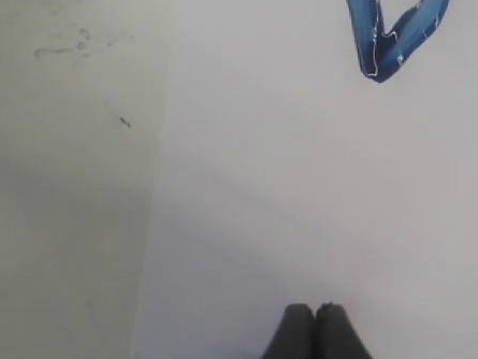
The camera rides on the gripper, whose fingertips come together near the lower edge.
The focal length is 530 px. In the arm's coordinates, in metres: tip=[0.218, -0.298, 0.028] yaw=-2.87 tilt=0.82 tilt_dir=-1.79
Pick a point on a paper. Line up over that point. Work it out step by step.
Paper: at (416, 248)
Going straight down, the gripper lands at: (295, 347)
Error right in the picture ≈ 0.038 m
Error up in the picture ≈ 0.029 m
Picture right, in the arm's axes = (cos(yaw), sin(yaw)) = (cos(-2.87), sin(-2.87)) = (-0.963, -0.268)
Picture up, in the arm's axes = (-sin(yaw), cos(yaw)) = (0.268, -0.963)
Move = error right · picture right + error up · picture up = 0.038 · (-0.963, -0.268) + 0.029 · (0.268, -0.963) = (-0.029, -0.038) m
New position = tip + move = (0.218, -0.298) + (-0.029, -0.038) = (0.189, -0.336) m
Distance to move = √((-0.029)² + (-0.038)²) = 0.048 m
Lined up already (within 0.02 m)? 0.048 ≥ 0.02, so no
